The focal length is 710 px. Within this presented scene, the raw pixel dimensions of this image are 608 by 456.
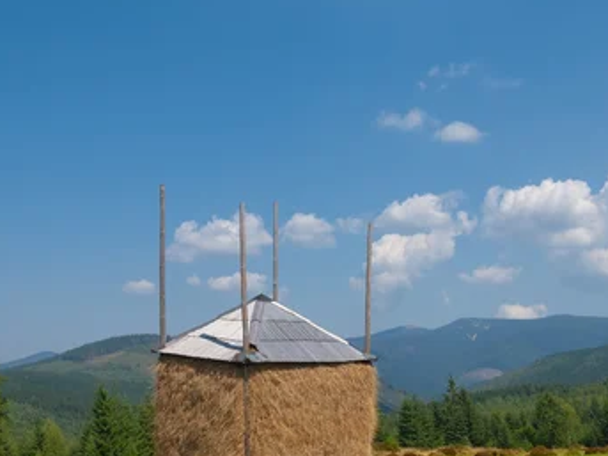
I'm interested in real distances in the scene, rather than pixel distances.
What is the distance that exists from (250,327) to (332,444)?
15.4 feet

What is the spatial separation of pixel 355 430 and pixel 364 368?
2.07 metres

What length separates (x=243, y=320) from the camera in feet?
75.2

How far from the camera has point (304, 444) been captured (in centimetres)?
2266

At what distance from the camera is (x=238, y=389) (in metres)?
22.3

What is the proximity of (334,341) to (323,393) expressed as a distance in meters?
2.18

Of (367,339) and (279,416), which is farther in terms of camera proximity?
(367,339)

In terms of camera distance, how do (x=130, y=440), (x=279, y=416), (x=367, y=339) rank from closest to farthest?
(x=279, y=416) < (x=367, y=339) < (x=130, y=440)

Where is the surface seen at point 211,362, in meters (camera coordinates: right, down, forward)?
(-2.92, 4.33, 23.08)

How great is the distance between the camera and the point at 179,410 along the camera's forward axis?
23947 mm

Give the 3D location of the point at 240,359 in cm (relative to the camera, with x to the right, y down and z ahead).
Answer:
(-194, 406, 2220)

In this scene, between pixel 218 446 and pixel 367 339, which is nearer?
pixel 218 446

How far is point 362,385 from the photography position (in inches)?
945

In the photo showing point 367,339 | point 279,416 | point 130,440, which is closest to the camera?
point 279,416

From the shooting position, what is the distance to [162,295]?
88.9 feet

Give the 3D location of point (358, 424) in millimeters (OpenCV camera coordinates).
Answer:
(1871, 6641, 23890)

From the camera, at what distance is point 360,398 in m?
23.9

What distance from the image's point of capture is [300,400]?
22.7 metres

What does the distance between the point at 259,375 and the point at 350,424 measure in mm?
3739

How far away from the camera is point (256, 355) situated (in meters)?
22.4

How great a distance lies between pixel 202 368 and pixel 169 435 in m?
2.96

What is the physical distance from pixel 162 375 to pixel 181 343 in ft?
4.07

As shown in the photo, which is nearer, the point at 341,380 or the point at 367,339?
the point at 341,380
